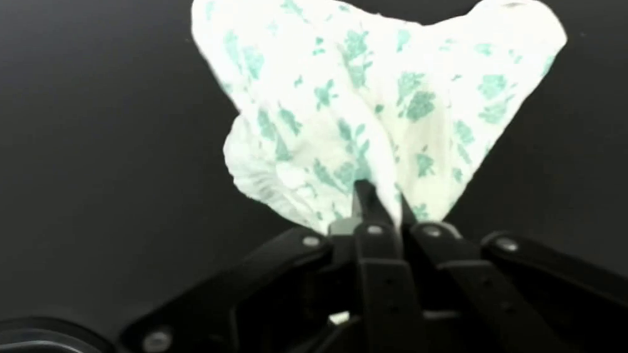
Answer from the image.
depth of the spot at pixel [388, 74]	16.7 centimeters
spatial distance the spot at pixel [580, 27] to the spot at pixel [493, 295]	23.5 centimeters
viewer distance to the spot at pixel [82, 240]	34.5 centimeters
